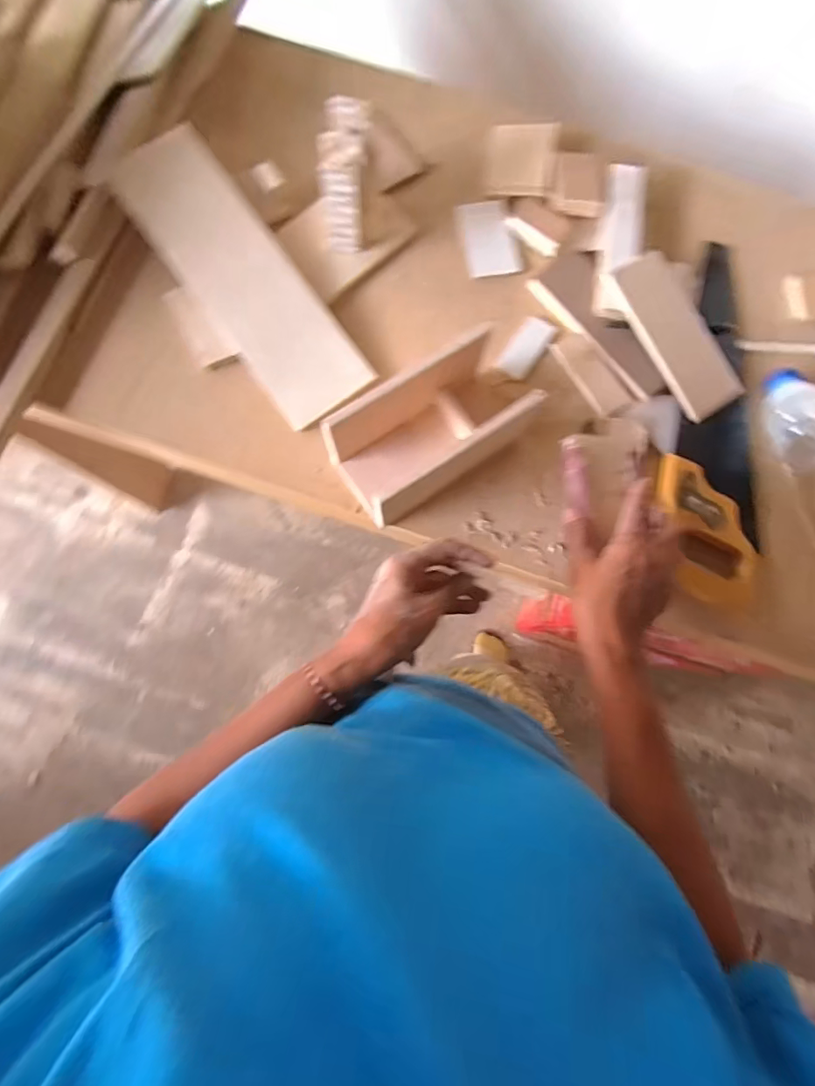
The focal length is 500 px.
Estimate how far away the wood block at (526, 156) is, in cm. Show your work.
Opposite edges: (484, 159), (556, 159)
Physical span ~ 8.2 cm
Span in the image = 556 - 484 = 72 px
Depth = focal length * physical span / span in the image = 500 * 8.2 / 72 = 56.9 cm
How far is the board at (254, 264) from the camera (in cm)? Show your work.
Opposite edges: (139, 147), (336, 410)
Physical span ~ 34.2 cm
Span in the image = sqrt((336 - 139)**2 + (410 - 147)**2) = 329 px
Depth = focal length * physical span / span in the image = 500 * 34.2 / 329 = 52.0 cm
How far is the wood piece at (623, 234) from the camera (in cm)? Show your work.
Opposite edges: (630, 164), (607, 320)
Physical span ~ 17.0 cm
Span in the image = sqrt((630 - 607)**2 + (320 - 164)**2) = 158 px
Depth = focal length * physical span / span in the image = 500 * 17.0 / 158 = 53.8 cm
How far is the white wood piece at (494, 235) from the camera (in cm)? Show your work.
Opposite edges: (479, 202), (498, 277)
Physical span ~ 8.7 cm
Span in the image = sqrt((498 - 479)**2 + (277 - 202)**2) = 77 px
Depth = focal length * physical span / span in the image = 500 * 8.7 / 77 = 56.5 cm
